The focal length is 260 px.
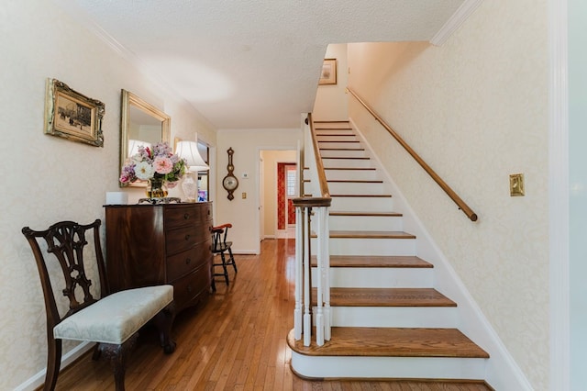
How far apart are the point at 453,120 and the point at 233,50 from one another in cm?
185

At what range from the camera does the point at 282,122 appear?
14.9ft

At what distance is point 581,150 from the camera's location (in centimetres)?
105

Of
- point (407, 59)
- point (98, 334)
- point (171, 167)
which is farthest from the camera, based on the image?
point (407, 59)

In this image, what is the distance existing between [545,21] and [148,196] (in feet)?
9.08

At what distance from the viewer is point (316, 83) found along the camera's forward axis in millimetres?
2947

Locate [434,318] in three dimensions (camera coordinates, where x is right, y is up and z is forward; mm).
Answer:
(981, -859, 1796)

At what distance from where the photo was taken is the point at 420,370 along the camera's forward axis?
5.14 ft

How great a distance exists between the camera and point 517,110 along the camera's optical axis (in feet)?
4.40

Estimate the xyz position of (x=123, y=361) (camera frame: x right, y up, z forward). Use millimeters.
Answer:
(-915, -890, 1386)

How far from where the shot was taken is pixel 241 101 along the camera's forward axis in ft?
11.4

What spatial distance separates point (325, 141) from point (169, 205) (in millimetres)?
2796

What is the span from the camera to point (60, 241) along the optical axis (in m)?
1.53

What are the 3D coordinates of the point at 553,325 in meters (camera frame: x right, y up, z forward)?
(1.16, -0.58, 1.15)

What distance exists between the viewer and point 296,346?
5.35ft

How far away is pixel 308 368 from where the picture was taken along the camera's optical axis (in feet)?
5.20

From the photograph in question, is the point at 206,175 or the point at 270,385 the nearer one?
the point at 270,385

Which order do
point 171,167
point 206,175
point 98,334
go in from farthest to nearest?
point 206,175 > point 171,167 > point 98,334

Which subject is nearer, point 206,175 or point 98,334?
point 98,334

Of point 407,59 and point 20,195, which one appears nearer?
point 20,195

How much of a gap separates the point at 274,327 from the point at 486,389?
4.81 feet

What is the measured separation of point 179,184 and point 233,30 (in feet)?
6.56

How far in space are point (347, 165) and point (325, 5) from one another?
219 cm
